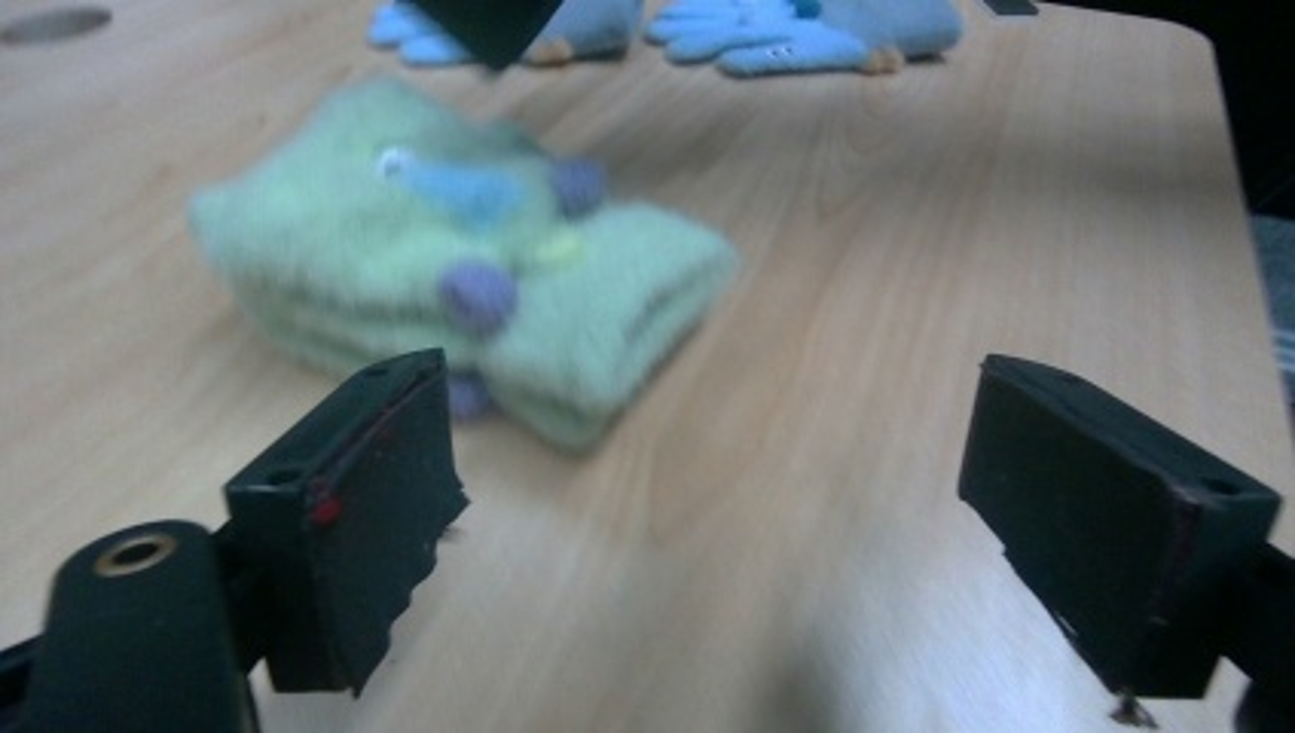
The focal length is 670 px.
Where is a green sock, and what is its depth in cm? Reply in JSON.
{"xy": [459, 288], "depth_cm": 13.9}
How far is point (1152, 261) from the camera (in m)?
0.20
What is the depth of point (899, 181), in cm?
23.4
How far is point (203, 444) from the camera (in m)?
0.16
